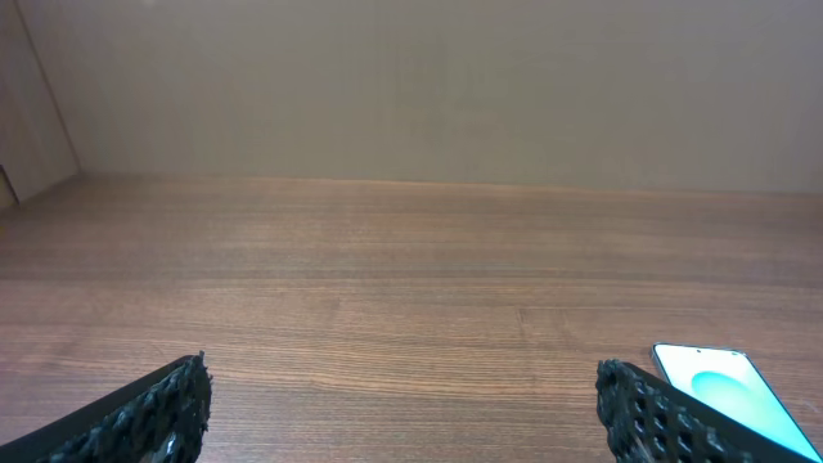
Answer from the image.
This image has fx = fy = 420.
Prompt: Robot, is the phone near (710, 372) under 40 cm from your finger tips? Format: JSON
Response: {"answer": true}

